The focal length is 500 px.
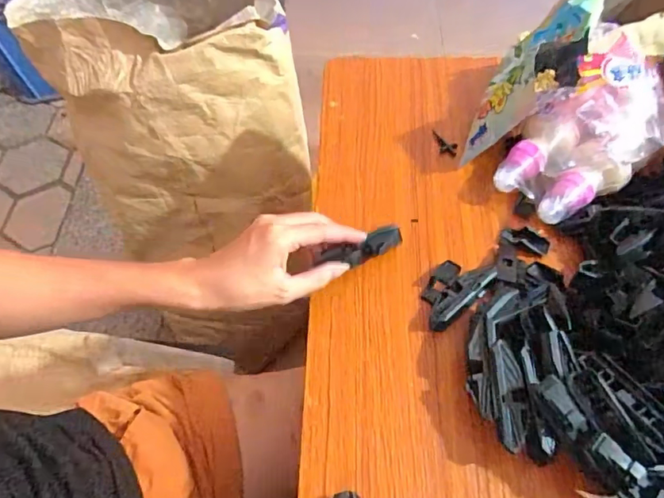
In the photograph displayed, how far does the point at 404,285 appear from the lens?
412mm

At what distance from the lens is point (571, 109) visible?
43.0 cm

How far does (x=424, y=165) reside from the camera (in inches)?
19.03

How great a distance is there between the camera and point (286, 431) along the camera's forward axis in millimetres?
512

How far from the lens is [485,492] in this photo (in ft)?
1.086

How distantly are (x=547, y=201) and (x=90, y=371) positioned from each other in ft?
2.005

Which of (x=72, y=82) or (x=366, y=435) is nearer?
(x=366, y=435)

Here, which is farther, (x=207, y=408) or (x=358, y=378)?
(x=207, y=408)

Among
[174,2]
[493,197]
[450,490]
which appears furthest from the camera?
[174,2]

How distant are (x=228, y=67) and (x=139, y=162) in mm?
199

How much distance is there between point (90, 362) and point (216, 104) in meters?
0.388

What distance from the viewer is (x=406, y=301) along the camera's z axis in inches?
15.92

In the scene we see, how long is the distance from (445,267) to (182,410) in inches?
12.63

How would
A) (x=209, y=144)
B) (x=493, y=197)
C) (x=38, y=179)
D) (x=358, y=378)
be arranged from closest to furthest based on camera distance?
1. (x=358, y=378)
2. (x=493, y=197)
3. (x=209, y=144)
4. (x=38, y=179)

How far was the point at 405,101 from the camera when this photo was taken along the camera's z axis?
505mm

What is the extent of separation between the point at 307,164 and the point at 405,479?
21.12 inches

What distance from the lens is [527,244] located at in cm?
41.4

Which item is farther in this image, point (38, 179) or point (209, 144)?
point (38, 179)

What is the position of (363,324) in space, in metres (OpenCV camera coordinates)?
(0.026, 0.060, 0.394)

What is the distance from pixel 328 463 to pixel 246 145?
1.599 ft

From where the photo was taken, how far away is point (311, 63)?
6.001 feet

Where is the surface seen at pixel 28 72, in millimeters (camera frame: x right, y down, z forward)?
(-861, -502, 1464)

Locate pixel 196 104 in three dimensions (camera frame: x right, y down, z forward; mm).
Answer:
(-178, -191, 665)
